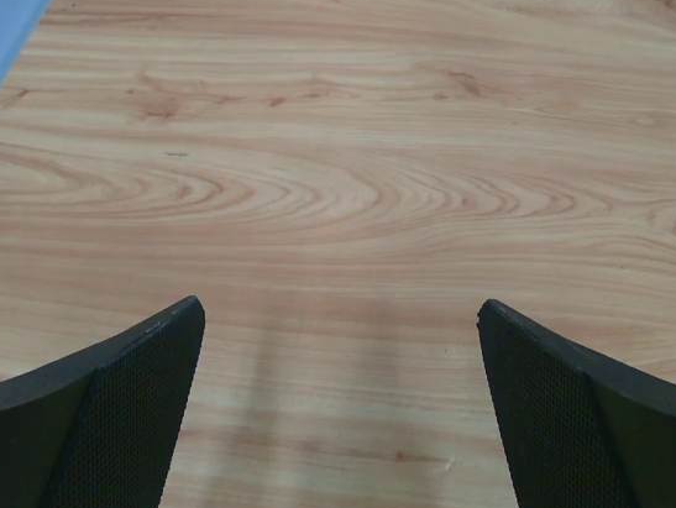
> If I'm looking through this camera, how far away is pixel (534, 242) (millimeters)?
It's about 235 mm away.
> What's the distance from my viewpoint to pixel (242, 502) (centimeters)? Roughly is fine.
I'd estimate 19 cm.
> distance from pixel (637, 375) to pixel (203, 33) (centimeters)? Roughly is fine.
32 cm or so.
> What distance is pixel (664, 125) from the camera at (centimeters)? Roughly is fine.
About 27 cm from the camera.
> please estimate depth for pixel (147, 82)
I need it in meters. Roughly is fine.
It's about 0.30 m away.
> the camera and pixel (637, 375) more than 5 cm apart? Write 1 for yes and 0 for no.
1
